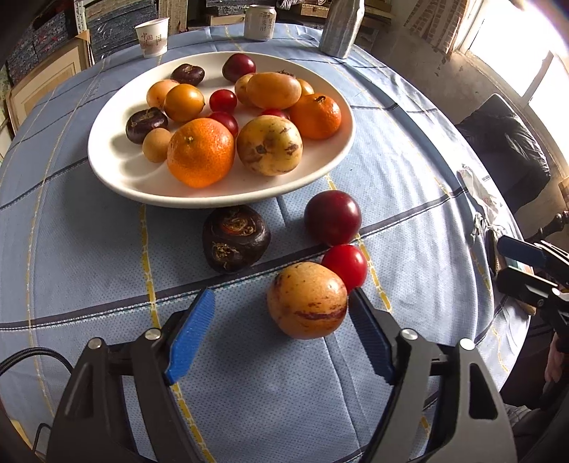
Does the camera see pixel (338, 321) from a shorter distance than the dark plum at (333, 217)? Yes.
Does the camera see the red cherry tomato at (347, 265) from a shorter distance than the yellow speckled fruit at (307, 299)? No.
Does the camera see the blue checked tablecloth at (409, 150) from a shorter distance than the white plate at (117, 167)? No.
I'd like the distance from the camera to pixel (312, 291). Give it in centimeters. Estimated at 10.3cm.
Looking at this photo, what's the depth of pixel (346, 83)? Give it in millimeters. About 284mm from the camera.
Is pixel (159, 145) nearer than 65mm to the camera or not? No.
